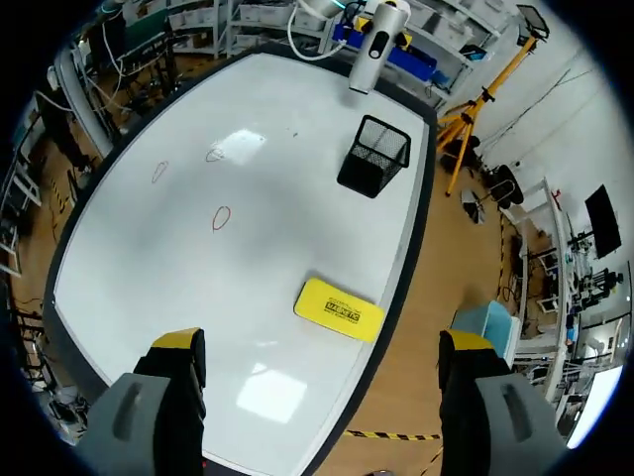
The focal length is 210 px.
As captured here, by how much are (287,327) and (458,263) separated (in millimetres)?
1507

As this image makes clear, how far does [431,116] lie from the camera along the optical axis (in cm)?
50.0

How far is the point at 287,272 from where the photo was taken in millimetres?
268

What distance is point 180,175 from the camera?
272 mm

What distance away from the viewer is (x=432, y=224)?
53.74 inches

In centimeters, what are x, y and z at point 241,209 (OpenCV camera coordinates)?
(-11.5, -4.7, 27.9)

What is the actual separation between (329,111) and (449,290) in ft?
4.456

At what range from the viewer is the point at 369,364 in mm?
255

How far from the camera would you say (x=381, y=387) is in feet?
3.125

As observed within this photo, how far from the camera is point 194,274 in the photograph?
238mm

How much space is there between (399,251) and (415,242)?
0.137 ft

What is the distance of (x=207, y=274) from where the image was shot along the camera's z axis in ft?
0.795

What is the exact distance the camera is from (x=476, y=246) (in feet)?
4.670

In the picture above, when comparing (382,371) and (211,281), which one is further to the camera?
(382,371)

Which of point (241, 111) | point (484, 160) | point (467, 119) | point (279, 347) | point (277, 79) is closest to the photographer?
point (279, 347)

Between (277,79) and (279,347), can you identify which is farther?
(277,79)

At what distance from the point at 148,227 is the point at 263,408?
307 mm

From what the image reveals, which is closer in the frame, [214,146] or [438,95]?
[214,146]

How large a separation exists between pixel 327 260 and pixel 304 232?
5.0cm

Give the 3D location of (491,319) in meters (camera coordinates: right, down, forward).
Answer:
(1.159, 0.526, 1.003)

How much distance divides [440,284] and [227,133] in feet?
4.649

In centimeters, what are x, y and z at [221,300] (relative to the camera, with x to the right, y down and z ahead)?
(-12.8, 7.4, 23.7)

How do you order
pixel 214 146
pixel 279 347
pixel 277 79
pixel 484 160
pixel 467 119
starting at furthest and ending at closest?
pixel 484 160 → pixel 467 119 → pixel 277 79 → pixel 214 146 → pixel 279 347
